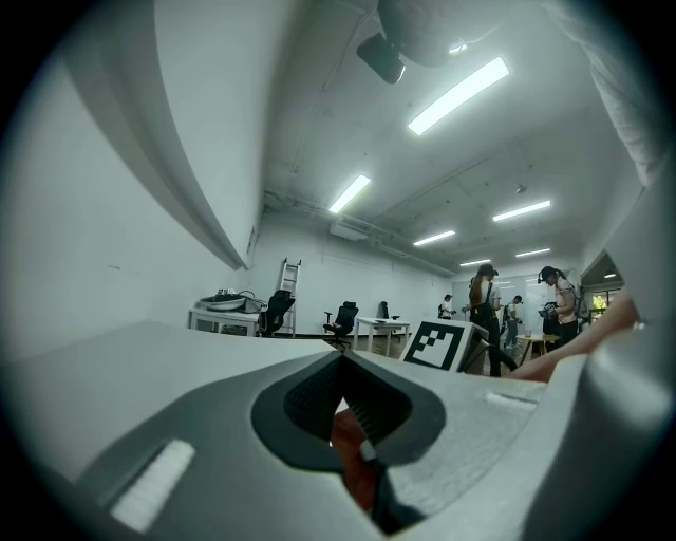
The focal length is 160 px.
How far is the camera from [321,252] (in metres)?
4.092

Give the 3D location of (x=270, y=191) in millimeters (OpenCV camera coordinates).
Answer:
(-1403, -1625, 2932)

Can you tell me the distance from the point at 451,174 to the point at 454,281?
16.999 feet

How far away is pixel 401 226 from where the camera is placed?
15.050 feet

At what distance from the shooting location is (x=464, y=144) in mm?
1637

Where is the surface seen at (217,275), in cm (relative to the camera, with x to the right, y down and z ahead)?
(-146.7, 5.3, 164.2)

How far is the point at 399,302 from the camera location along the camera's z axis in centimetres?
499.6

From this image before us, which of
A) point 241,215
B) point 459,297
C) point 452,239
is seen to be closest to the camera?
point 241,215

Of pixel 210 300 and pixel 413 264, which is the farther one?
pixel 413 264

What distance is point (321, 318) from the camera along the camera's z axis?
376.3 centimetres

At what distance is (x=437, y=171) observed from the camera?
2.306m

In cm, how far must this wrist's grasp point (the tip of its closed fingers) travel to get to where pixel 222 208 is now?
143.4

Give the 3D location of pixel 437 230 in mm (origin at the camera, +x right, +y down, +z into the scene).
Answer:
(3113, -1266, 4507)

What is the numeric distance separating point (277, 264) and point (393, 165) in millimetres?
3134

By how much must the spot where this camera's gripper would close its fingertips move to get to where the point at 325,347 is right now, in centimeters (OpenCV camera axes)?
(-8.2, 36.7, 71.6)

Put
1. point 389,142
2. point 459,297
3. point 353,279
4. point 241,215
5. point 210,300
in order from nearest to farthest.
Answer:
1. point 210,300
2. point 241,215
3. point 389,142
4. point 353,279
5. point 459,297

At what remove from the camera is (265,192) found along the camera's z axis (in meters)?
2.963

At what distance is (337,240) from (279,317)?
2.608 m

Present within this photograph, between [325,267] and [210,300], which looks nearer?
[210,300]

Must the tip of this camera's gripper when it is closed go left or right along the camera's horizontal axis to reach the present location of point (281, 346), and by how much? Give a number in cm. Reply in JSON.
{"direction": "left", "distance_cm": 30.4}

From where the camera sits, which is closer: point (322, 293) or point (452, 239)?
point (322, 293)

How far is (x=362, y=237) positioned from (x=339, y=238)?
653 mm

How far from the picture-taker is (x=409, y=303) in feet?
16.964

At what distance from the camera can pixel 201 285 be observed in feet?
3.973

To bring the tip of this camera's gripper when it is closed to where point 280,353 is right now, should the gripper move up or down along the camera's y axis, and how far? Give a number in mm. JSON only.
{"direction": "down", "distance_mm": 313}

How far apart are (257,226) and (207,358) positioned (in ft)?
11.161

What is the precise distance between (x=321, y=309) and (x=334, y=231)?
1994 mm
